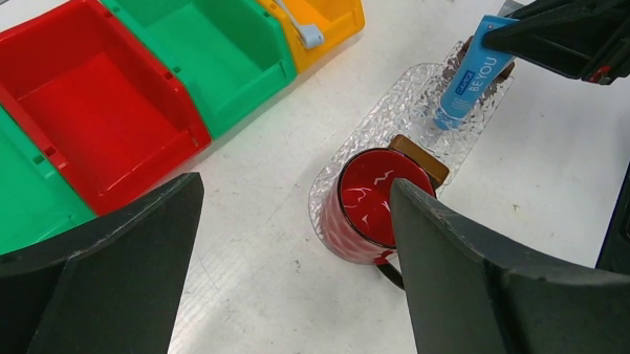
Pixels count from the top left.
**Measure how far the white toothbrush at [311, 35] is from the gripper's fingertips. Reply in plain English.**
31.4 cm.

**Identify whether the blue tube at [483, 63] is left or right of the gripper in the image. Reply in plain English.**
Right, no doubt.

**Forward distance along the tool axis, fingertips to the blue tube at [483, 63]? Reply in plain English.**
Around 20.0 cm to go.

